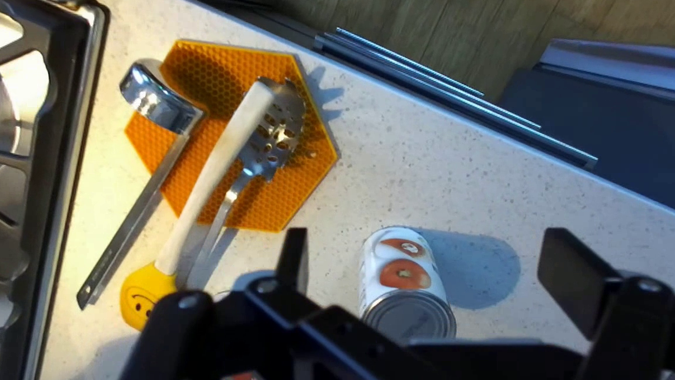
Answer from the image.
Now find how far the orange mat at pixel column 282, row 197 is from pixel column 617, row 206. (Unit: cm) -> 31.6 centimeters
Can you tell how far the orange mat at pixel column 282, row 197 is from the camera in cm? -> 40.7 centimeters
Depth reading at pixel column 453, row 50 in cm? -> 122.3 centimeters
quick q: pixel column 102, row 236 under 100 centimeters from the cam? (yes/no) -> yes
Pixel column 499, row 17 — depth in cm? -> 118.6 centimeters
Let me know the depth of pixel column 617, row 206. (Unit: cm) -> 40.5 centimeters
distance camera pixel column 520, row 238
(Unit: cm) -> 42.0 centimeters
From the camera's point of view, is pixel column 541, row 103 more than 52 centimeters away? (yes/no) -> yes
